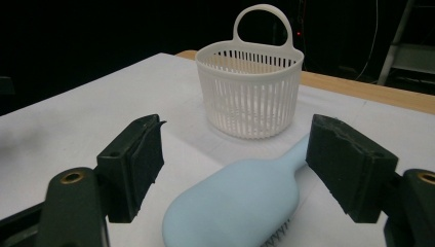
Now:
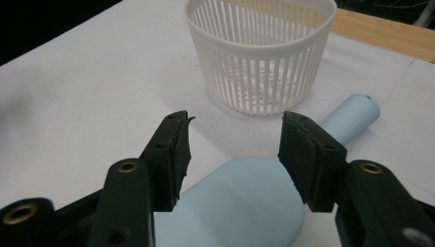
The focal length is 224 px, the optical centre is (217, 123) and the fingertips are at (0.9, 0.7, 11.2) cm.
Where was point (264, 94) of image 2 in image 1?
[256, 124]
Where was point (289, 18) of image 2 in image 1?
[271, 65]
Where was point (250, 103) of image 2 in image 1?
[246, 130]
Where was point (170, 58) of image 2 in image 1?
[175, 102]
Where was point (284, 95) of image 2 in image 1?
[272, 125]
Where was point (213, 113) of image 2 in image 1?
[214, 139]
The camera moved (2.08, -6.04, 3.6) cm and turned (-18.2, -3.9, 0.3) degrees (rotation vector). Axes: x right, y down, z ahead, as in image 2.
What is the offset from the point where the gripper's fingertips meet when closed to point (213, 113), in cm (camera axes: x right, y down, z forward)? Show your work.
In image 1: (214, 139)
Lens distortion: small
Without the rotation = (214, 139) rotated by (18.2, 3.9, -0.3) degrees = (229, 67)
Parallax in y = 67 - 113 = -46 px
Pixels from centre = 67 - 123 = -56 px
Depth = (focal length * move down - pixels from centre * move ahead) / parallax = (224 * (-6.04) - (-56) * 3.6) / (-46) = (-1352.96 - (-201.6)) / (-46) = -1151.36 / (-46) = 25.0 cm
Right of the camera = (x - centre x) * depth / focal length = (213 - 217) * 25.0 / 224 = -0.4 cm
Down from the camera = (y - centre y) * depth / focal length = (113 - 123) * 25.0 / 224 = -1.1 cm
From the fingertips = (right, down, depth) - fingertips = (-0.4, -1.1, 25.0) - (0.9, 0.7, 11.2) = (-1.3, -1.8, 13.8) cm
If I closed now, would that point be between the fingertips? no
